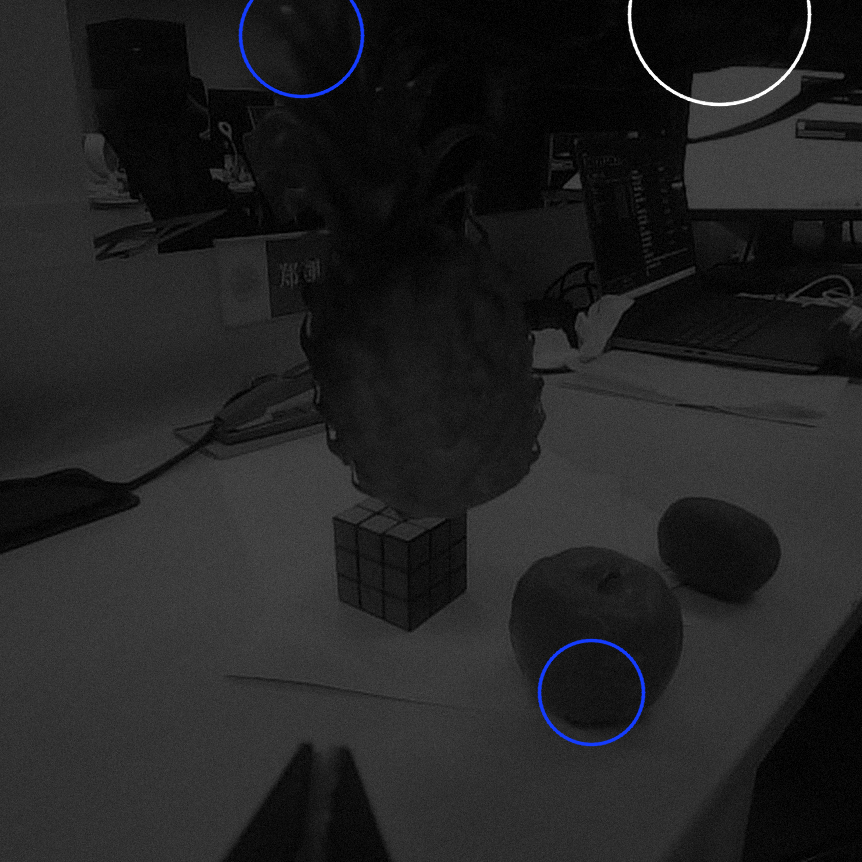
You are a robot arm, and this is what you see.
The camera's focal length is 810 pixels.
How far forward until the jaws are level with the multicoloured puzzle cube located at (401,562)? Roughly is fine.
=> 29 centimeters ahead.
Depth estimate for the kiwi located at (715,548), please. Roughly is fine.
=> Its depth is about 48 centimeters.
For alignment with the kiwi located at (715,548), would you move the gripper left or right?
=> The kiwi located at (715,548)? right.
